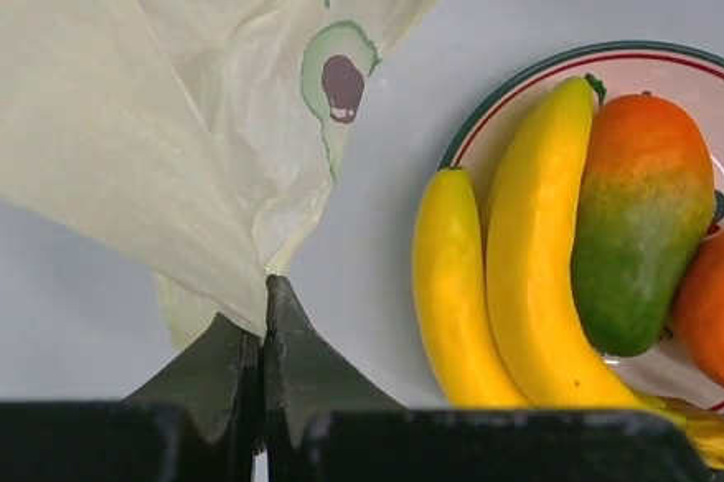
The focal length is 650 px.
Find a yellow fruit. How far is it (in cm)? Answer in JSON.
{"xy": [467, 363], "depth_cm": 28.7}
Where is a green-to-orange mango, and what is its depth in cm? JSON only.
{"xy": [647, 193], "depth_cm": 27.8}
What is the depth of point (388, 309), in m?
0.351
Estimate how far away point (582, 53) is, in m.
0.315
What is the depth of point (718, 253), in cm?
28.0
